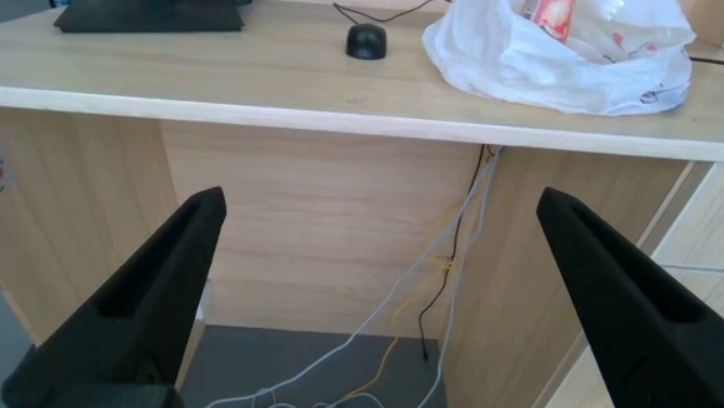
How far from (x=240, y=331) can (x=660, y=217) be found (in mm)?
1164

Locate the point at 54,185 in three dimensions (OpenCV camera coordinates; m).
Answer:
(-0.464, -0.027, 0.616)

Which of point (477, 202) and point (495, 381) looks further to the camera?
point (477, 202)

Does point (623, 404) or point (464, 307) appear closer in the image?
point (623, 404)

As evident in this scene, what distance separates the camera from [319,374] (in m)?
1.20

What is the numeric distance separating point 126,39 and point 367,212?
0.65 metres

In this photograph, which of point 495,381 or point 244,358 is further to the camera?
point 244,358

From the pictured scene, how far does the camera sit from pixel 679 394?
2.99 inches

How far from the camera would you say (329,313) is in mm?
1275

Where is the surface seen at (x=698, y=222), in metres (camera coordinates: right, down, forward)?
(0.359, 0.020, 0.442)

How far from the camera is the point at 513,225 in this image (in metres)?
0.81

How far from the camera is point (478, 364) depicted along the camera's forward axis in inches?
37.17

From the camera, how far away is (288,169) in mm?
972

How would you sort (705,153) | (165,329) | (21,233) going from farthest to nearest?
(21,233)
(705,153)
(165,329)

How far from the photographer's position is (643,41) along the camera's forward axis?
1.775 feet

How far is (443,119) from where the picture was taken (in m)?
0.38

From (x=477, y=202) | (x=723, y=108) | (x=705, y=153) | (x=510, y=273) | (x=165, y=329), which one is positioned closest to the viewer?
(x=165, y=329)

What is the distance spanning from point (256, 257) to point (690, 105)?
97.8 centimetres

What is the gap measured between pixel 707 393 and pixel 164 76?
0.46m

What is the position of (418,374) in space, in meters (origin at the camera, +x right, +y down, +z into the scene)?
(0.170, 0.510, 1.212)

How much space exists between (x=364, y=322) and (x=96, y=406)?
1.28m

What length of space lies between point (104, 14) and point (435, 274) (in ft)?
3.01

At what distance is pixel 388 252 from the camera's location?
1.11 m
